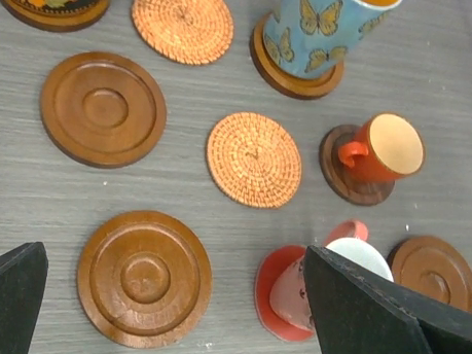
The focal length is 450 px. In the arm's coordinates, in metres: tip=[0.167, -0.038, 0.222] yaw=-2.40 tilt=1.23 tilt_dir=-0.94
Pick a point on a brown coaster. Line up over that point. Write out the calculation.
Brown coaster: pixel (144, 278)
Going straight down, the gripper lands at: (97, 307)
Error right in the picture ≈ 0.037 m
Error up in the picture ≈ 0.024 m
Picture right, in the arm's axes = (cos(yaw), sin(yaw)) = (cos(-2.40), sin(-2.40)) = (-0.737, -0.675)
Picture up, in the arm's axes = (-sin(yaw), cos(yaw)) = (0.675, -0.737)
Move = error right · picture right + error up · picture up = 0.037 · (-0.737, -0.675) + 0.024 · (0.675, -0.737) = (-0.011, -0.043) m
New position = tip + move = (0.167, -0.038) + (-0.011, -0.043) = (0.156, -0.081) m
Length of the move = √((-0.011)² + (-0.043)²) = 0.044 m
Lined up already (within 0.02 m)? 0.044 ≥ 0.02, so no
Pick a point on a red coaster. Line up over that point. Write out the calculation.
Red coaster: pixel (268, 288)
Going straight down, the gripper lands at: (97, 307)
Error right in the picture ≈ 0.148 m
Error up in the picture ≈ 0.021 m
Picture right, in the arm's axes = (cos(yaw), sin(yaw)) = (cos(-2.40), sin(-2.40)) = (-0.737, -0.675)
Picture up, in the arm's axes = (-sin(yaw), cos(yaw)) = (0.675, -0.737)
Move = error right · picture right + error up · picture up = 0.148 · (-0.737, -0.675) + 0.021 · (0.675, -0.737) = (-0.095, -0.115) m
New position = tip + move = (0.167, -0.038) + (-0.095, -0.115) = (0.072, -0.153) m
Length of the move = √((-0.095)² + (-0.115)²) = 0.149 m
Lined up already (within 0.02 m)? 0.149 ≥ 0.02, so no
